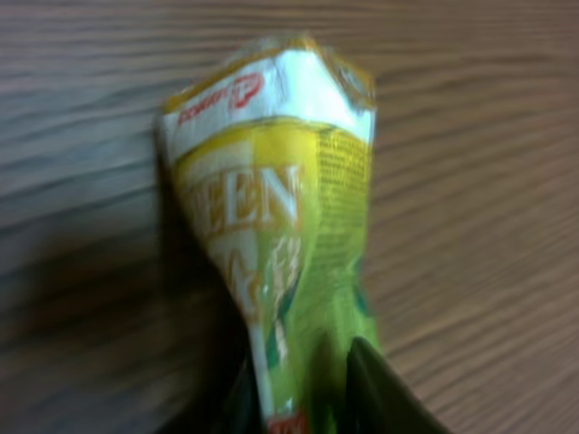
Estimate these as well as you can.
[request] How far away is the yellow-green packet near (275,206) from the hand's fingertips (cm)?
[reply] Around 4.0 centimetres to the yellow-green packet near (275,206).
